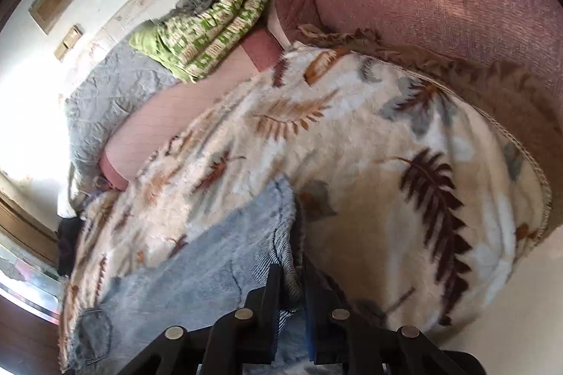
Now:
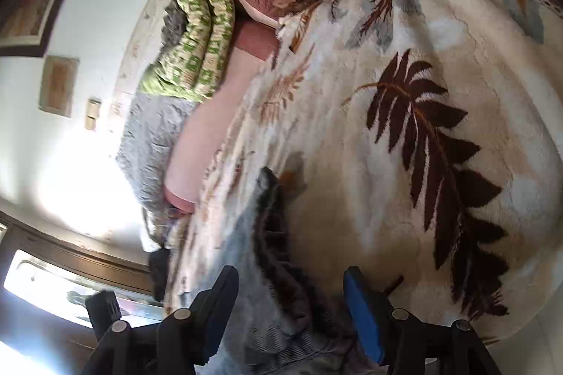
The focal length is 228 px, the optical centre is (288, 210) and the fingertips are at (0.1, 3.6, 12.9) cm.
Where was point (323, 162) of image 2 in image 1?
[357, 200]
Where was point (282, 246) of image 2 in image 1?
[308, 258]
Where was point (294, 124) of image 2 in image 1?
[311, 153]
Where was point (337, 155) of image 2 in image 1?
[372, 200]
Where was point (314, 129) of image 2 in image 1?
[343, 170]
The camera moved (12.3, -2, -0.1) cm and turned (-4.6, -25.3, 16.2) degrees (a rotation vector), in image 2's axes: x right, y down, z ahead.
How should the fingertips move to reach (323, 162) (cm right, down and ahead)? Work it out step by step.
Same point in image 1: (357, 200)
Lens distortion: small
Corrected for the turn = (357, 200) rotated by (4.6, 25.3, -16.2) degrees = (483, 134)
Parallax in x = 483 − 323 = 160 px
Pixels from centre = 483 − 288 = 195 px
Depth = (focal length × move right − pixels from centre × move ahead) ÷ parallax = (228 × 12.3 − 195 × (-0.1)) ÷ 160 = (2804.4 − (-19.5)) ÷ 160 = 2823.9 ÷ 160 = 17.6 cm
Right of the camera = (x − centre x) × depth ÷ focal length = (323 − 288) × 17.6 ÷ 228 = 2.7 cm
Down from the camera = (y − centre y) × depth ÷ focal length = (162 − 210) × 17.6 ÷ 228 = -3.7 cm
Offset = (right, down, depth) − fingertips = (2.7, -3.7, 17.6) − (0.1, 3.6, 12.9) = (2.6, -7.3, 4.7) cm
Between the fingers? no
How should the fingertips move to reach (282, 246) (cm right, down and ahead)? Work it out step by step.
Same point in image 1: (308, 258)
Lens distortion: small
Corrected for the turn = (308, 258) rotated by (4.6, 25.3, -16.2) degrees = (432, 221)
Parallax in x = 432 − 282 = 150 px
Pixels from centre = 432 − 288 = 144 px
Depth = (focal length × move right − pixels from centre × move ahead) ÷ parallax = (228 × 12.3 − 144 × (-0.1)) ÷ 150 = (2804.4 − (-14.4)) ÷ 150 = 2818.8 ÷ 150 = 18.8 cm
Right of the camera = (x − centre x) × depth ÷ focal length = (282 − 288) × 18.8 ÷ 228 = -0.5 cm
Down from the camera = (y − centre y) × depth ÷ focal length = (246 − 210) × 18.8 ÷ 228 = 3.0 cm
Offset = (right, down, depth) − fingertips = (-0.5, 3.0, 18.8) − (0.1, 3.6, 12.9) = (-0.6, -0.6, 5.9) cm
Between the fingers? no
